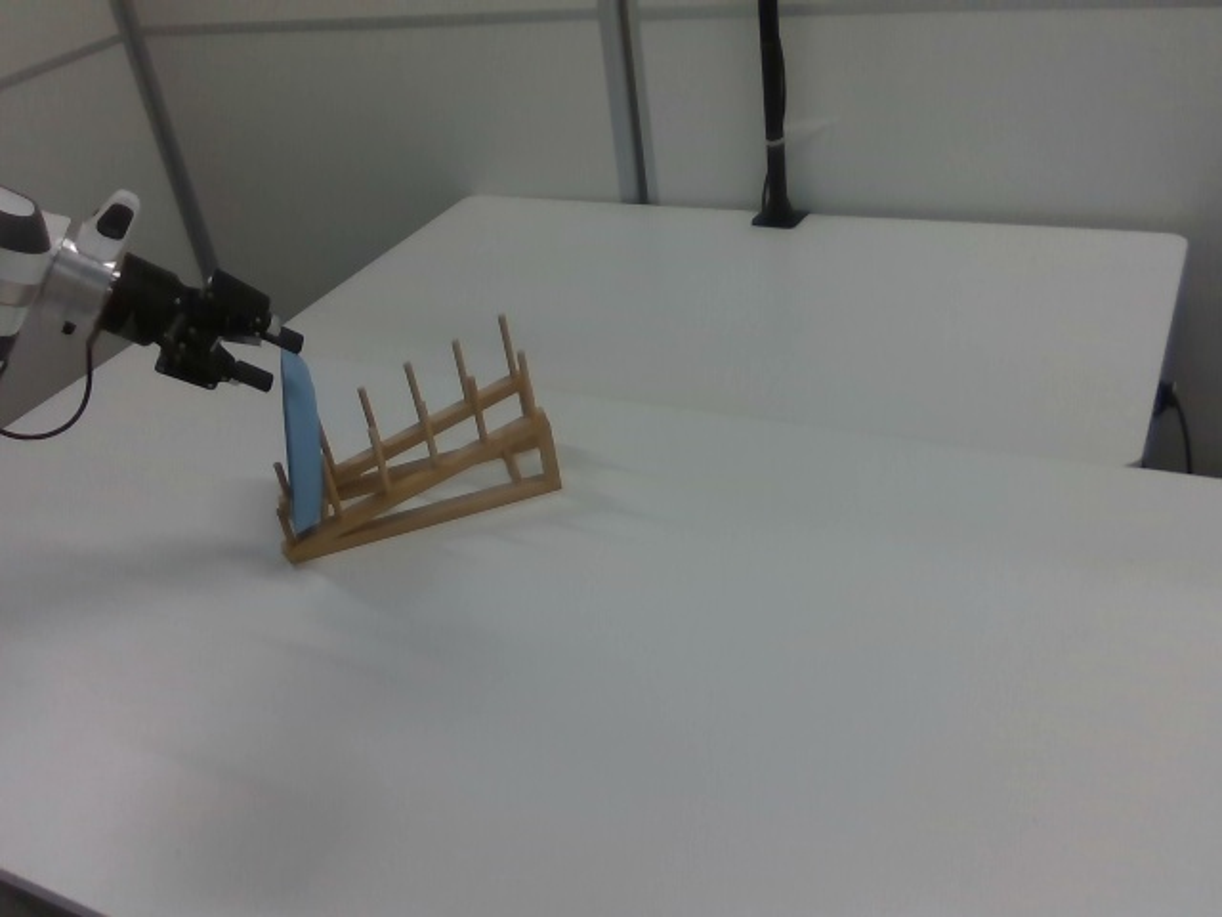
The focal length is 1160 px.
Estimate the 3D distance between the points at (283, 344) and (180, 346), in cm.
9.6
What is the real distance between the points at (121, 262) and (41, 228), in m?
0.111
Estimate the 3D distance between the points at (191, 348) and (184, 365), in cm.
4.5
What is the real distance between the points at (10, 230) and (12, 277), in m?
0.037
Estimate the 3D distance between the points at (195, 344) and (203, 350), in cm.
1.0
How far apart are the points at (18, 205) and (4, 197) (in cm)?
1.2
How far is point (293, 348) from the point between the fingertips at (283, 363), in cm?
3.9
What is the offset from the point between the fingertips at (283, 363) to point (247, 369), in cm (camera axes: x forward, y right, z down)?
0.8, -3.9, 0.5
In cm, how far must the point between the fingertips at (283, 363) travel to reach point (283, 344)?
4.1
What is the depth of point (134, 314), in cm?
105.0
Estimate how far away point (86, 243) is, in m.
1.019
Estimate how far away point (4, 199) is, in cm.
94.0
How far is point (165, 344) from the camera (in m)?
1.114
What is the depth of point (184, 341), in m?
1.101
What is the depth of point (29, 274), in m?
0.932
